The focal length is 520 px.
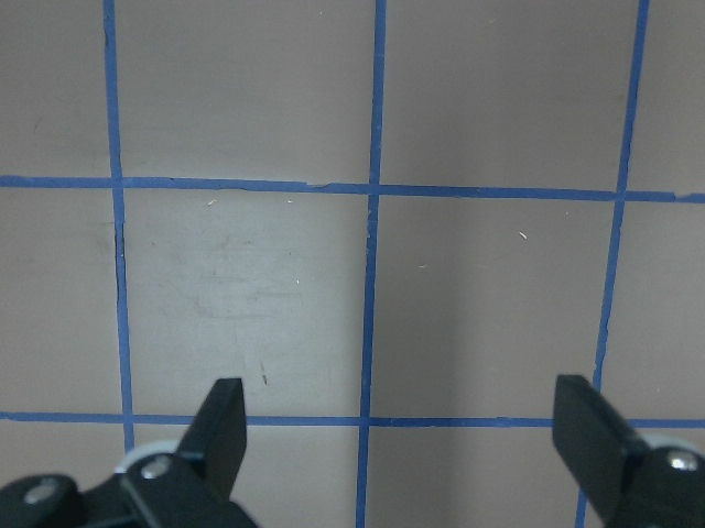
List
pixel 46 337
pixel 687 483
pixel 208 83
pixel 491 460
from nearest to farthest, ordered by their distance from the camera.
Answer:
pixel 687 483
pixel 208 83
pixel 46 337
pixel 491 460

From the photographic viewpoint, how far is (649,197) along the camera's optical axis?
1.631 feet

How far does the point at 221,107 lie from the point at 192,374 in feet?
0.85

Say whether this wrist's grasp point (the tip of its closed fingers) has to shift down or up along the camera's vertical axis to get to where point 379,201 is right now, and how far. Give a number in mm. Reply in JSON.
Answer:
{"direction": "up", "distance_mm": 96}

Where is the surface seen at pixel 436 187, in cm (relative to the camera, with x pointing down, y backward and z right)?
(-7.1, -48.7, 7.1)

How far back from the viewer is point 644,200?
49.8cm

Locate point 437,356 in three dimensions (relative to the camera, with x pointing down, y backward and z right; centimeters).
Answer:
(9.5, -51.8, 7.7)

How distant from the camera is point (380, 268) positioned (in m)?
0.50

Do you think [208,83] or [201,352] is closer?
[208,83]

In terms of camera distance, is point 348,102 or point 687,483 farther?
point 348,102

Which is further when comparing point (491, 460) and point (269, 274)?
point (491, 460)

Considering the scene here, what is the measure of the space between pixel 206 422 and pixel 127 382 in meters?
0.45

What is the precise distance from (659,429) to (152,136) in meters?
0.59

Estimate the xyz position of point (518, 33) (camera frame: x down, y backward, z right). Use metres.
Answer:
(-0.207, -0.465, 0.142)

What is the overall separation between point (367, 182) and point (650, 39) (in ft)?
0.95

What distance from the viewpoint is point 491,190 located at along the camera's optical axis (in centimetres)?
49.0

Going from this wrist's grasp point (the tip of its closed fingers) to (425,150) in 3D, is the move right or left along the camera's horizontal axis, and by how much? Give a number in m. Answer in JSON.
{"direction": "right", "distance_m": 0.048}

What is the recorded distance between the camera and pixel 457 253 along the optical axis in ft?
1.64

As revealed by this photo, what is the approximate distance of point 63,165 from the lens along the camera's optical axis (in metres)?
0.47

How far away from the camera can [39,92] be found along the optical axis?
1.502 ft

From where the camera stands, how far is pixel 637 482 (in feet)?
0.32

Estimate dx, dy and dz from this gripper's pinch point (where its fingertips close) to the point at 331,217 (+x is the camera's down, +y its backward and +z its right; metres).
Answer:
(-0.081, -0.329, -0.040)

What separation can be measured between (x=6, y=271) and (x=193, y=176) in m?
0.20

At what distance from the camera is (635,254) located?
0.51 meters

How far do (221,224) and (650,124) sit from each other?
0.41 meters

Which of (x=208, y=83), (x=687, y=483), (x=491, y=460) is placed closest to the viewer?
(x=687, y=483)

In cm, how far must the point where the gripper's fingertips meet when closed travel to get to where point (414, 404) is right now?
38.4
